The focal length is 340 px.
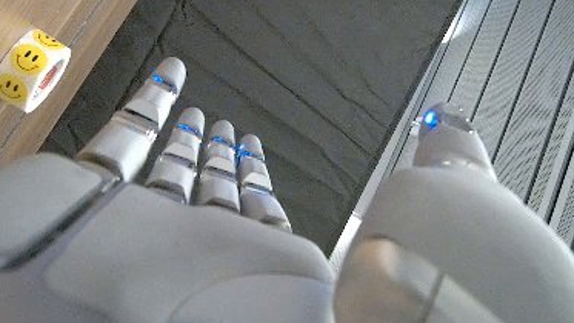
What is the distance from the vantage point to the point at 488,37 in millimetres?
2002

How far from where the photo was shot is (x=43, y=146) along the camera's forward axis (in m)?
0.716

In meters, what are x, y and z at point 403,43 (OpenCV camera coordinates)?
(0.399, -0.372, 1.129)

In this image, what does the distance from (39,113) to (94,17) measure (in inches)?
6.01

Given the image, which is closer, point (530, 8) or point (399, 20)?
point (399, 20)

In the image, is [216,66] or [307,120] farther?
[307,120]

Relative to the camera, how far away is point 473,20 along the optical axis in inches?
85.10

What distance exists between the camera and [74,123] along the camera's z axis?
2.410ft

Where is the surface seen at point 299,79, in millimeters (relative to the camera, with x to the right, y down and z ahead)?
(37, -227, 991)

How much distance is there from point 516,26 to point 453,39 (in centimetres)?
41.8

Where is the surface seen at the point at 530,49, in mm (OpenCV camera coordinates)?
(1266, -540, 1732)

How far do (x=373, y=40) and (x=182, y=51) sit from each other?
0.607 meters

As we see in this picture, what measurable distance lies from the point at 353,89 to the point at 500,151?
1.013 meters

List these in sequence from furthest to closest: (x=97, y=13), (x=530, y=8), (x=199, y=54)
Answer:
(x=530, y=8) > (x=199, y=54) > (x=97, y=13)

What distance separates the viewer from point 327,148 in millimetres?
1082

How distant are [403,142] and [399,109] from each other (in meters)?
0.995

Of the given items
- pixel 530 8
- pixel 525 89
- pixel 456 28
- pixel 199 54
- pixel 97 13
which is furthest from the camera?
pixel 456 28

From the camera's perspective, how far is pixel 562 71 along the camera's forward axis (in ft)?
5.093

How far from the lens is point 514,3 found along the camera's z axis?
76.47 inches

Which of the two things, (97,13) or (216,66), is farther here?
(216,66)

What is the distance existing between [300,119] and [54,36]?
0.731 metres

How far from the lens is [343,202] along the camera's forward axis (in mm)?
1158

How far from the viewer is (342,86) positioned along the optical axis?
3.488 ft
